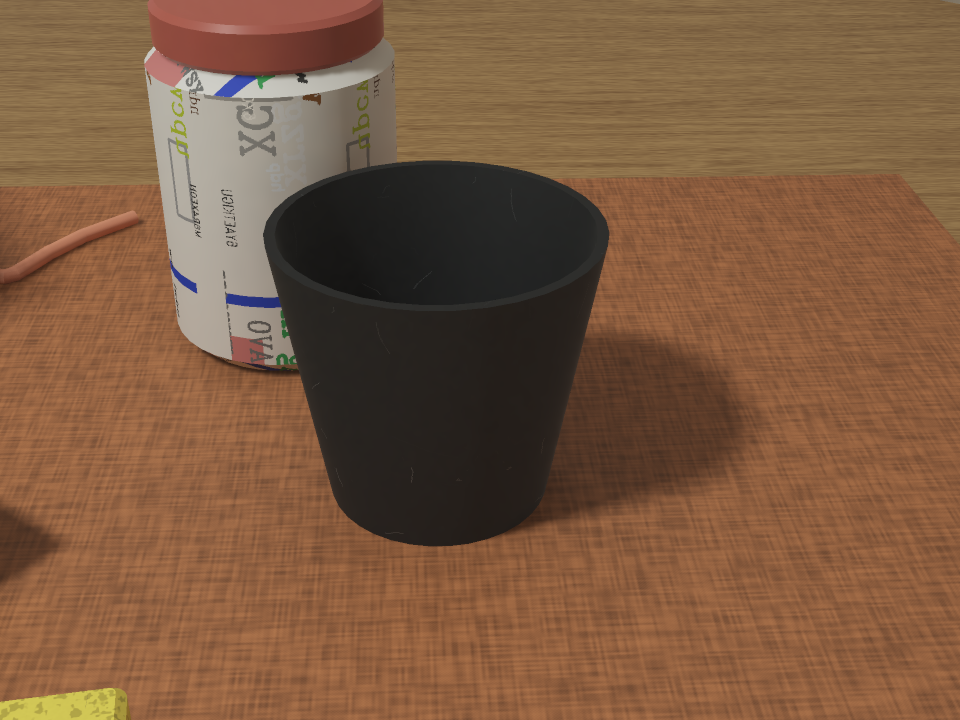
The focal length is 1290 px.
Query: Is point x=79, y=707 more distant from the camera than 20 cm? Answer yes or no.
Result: yes
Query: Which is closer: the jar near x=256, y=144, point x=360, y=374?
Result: It's point x=360, y=374.
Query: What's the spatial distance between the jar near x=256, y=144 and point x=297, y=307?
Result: I get 8.5 cm.
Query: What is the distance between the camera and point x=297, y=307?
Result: Somewhere near 32.3 cm.
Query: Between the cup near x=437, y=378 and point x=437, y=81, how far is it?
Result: About 242.9 cm, straight-line.
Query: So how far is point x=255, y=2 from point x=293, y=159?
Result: Just about 5.0 cm.
